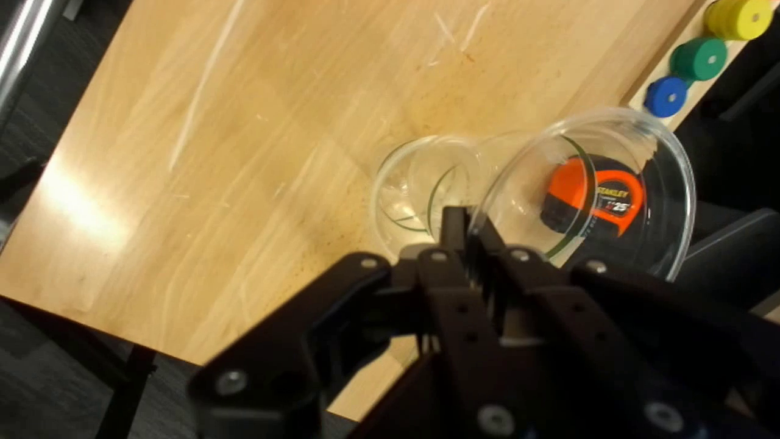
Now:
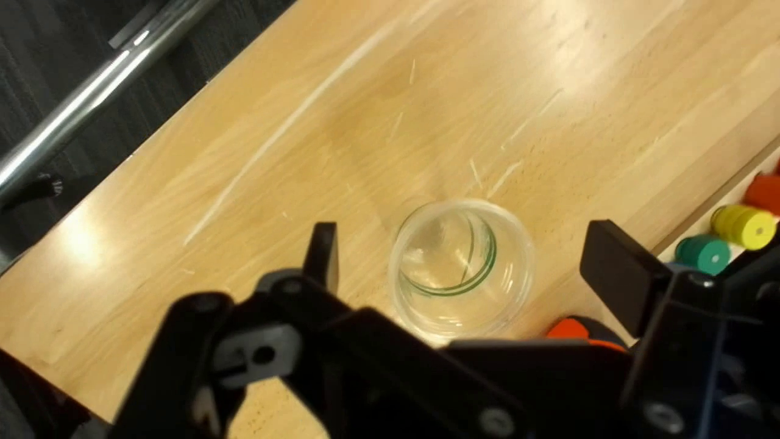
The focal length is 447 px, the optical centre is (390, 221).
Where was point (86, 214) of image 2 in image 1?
[63, 160]
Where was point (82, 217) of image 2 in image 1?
[61, 164]
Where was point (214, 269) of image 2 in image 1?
[207, 188]
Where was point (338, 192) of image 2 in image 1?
[306, 80]
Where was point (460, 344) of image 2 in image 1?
on the gripper
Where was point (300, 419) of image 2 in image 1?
hidden
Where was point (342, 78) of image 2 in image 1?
out of view
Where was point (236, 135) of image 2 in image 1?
[184, 42]
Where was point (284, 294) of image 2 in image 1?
on the gripper
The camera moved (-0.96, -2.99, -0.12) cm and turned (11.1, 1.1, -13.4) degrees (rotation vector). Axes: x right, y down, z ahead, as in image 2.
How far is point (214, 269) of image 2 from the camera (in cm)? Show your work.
Same point in image 1: (207, 188)
Lens distortion: small
Corrected for the turn = (207, 188) rotated by (-11.1, -1.1, 13.4) degrees = (200, 231)
Shift in y = 231 - 269 = -38 px
Pixels from centre = 231 - 221 = 10 px
Depth = (focal length * move down - pixels from centre * move ahead) / shift = (447 * (-2.99) - 10 * (-0.12)) / (-38) = (-1336.53 - (-1.2)) / (-38) = -1335.33 / (-38) = 35.1 cm
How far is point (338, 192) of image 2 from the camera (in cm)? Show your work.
Same point in image 1: (306, 80)
Lens distortion: small
Corrected for the turn = (306, 80) rotated by (-11.1, -1.1, 13.4) degrees = (325, 154)
Shift in y = 154 - 192 = -38 px
Pixels from centre = 154 - 221 = -67 px
Depth = (focal length * move down - pixels from centre * move ahead) / shift = (447 * (-2.99) - (-67) * (-0.12)) / (-38) = (-1336.53 - 8.04) / (-38) = -1344.57 / (-38) = 35.4 cm
